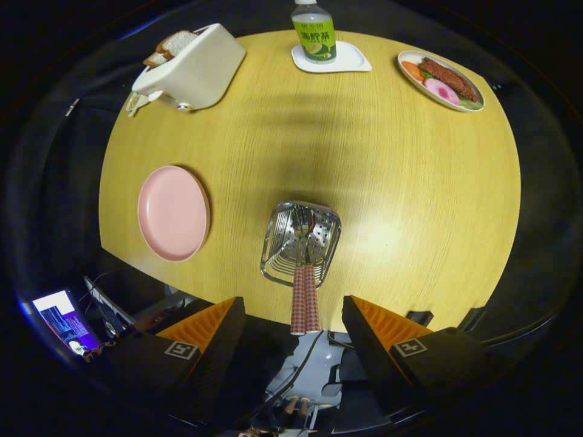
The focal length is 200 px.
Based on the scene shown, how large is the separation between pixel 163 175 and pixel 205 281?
0.881 ft

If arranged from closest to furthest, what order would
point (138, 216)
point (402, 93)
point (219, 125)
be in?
point (402, 93) → point (219, 125) → point (138, 216)

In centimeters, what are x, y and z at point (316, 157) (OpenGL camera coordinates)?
(3.8, 10.8, -29.1)

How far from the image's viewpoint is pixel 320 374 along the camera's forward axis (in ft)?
3.931

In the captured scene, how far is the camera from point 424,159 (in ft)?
0.825

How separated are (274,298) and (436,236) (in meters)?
0.307

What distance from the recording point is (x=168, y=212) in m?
0.362

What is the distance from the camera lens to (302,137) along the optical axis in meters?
0.292

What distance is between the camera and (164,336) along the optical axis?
0.241ft

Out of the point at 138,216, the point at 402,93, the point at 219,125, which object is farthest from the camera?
the point at 138,216

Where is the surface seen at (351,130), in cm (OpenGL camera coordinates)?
(9.3, 15.9, -27.3)

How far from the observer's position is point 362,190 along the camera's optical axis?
0.922 feet

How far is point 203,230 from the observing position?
341 mm

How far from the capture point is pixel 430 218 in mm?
260

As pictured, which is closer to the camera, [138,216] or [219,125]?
[219,125]

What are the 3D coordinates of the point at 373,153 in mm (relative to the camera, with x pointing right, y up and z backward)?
(124, 114, -270)

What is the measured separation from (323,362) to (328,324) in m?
1.396

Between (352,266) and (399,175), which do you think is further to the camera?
(352,266)

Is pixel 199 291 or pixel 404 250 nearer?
pixel 404 250

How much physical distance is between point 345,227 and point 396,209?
3.38 inches

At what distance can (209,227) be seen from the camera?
342 millimetres

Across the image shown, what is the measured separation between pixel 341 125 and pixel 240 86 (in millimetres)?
228

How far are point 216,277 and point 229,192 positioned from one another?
19.1 cm
